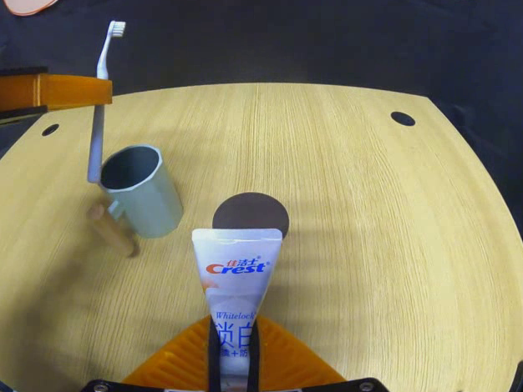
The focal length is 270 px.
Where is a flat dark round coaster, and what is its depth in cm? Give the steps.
Position in the image: (251, 213)
Opposite edges: (218, 207), (288, 217)
Apparent size = sqrt((288 - 218)^2 + (217 - 207)^2) = 71 px
True size: about 9.0 cm
Depth = focal length * true size / apparent size = 270 * 9.0 / 71 = 34.2 cm
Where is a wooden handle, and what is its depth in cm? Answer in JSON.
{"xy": [112, 231], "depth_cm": 27.5}
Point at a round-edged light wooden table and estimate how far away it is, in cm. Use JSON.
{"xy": [403, 250], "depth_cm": 26.3}
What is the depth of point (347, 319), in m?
0.229
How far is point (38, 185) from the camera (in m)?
0.452
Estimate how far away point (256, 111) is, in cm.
49.3
